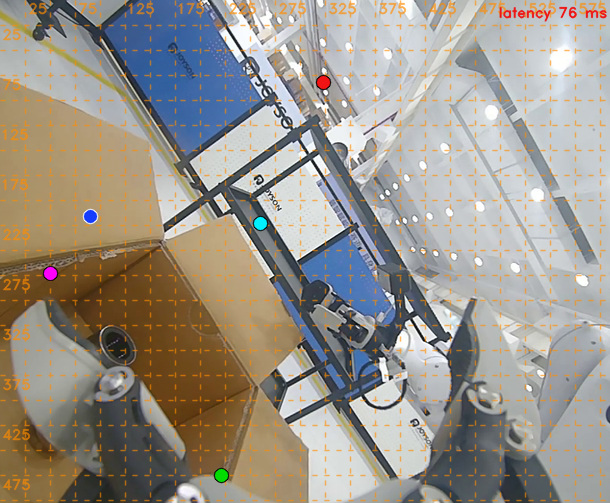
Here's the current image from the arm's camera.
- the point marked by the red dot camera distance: 6646 millimeters.
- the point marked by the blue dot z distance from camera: 289 millimeters.
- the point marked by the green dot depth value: 276 millimeters.
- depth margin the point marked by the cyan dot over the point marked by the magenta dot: 1030 millimeters.
